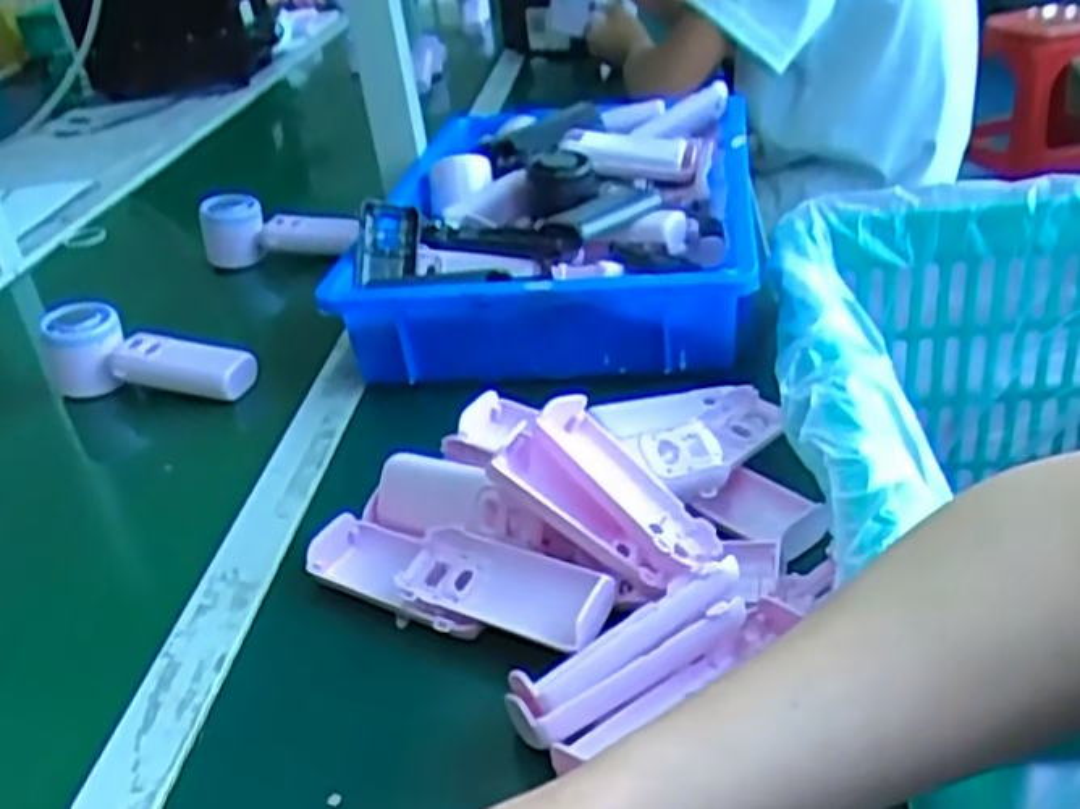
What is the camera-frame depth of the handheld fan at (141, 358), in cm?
76.0
